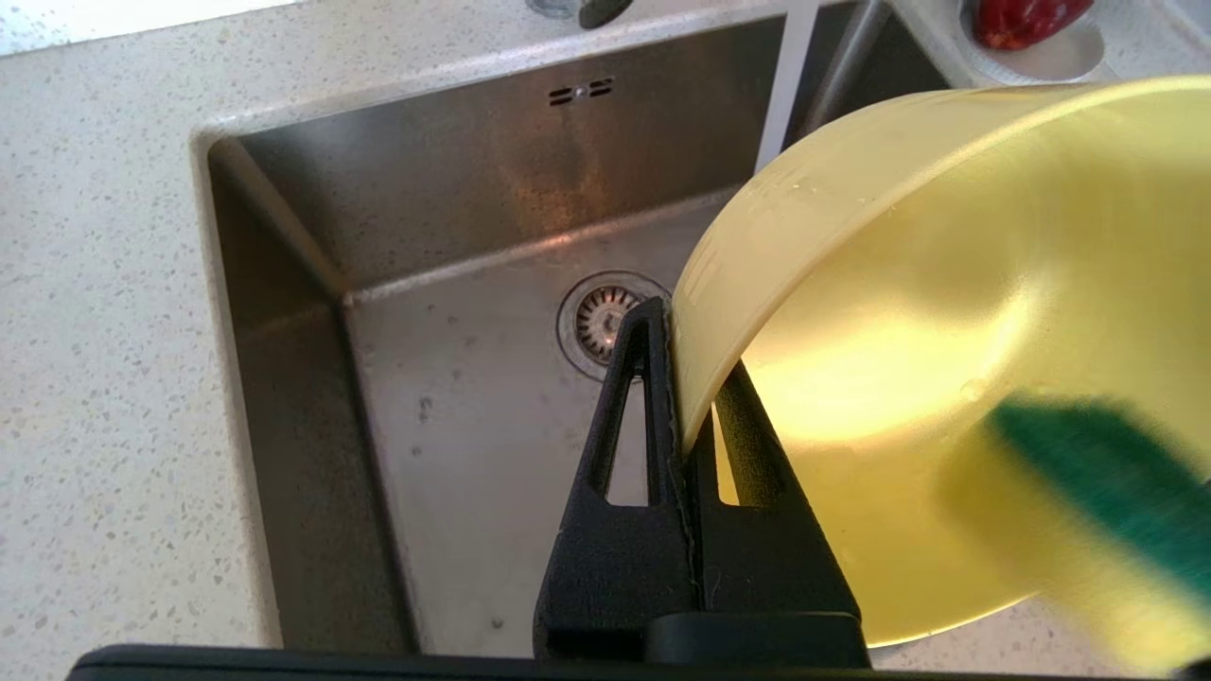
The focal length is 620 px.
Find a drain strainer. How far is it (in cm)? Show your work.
Location: (599, 301)
Edges: (567, 358), (635, 273)
Apparent span = √((635 - 567)² + (358 - 273)²) = 109 px
Physical span ≈ 10.6 cm
Distance from the camera = focal length × physical span / apparent span = 620 × 10.6 / 109 = 60.3 cm
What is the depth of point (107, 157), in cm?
35.7
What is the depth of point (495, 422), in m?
0.53
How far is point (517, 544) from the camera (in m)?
0.49
